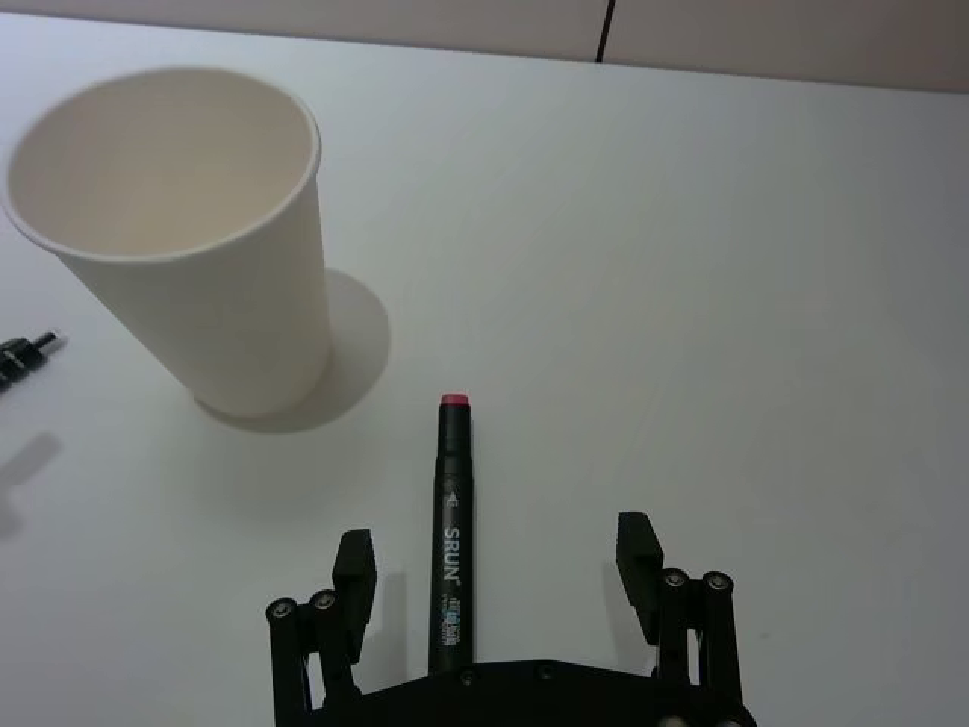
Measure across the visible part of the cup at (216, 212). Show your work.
Actual size ≈ 9.0 cm
Edges: (115, 317), (310, 115)
Apparent size = √((310 - 115)² + (317 - 115)²) = 281 px
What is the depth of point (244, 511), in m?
0.247
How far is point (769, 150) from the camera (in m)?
0.389
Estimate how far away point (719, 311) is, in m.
0.320
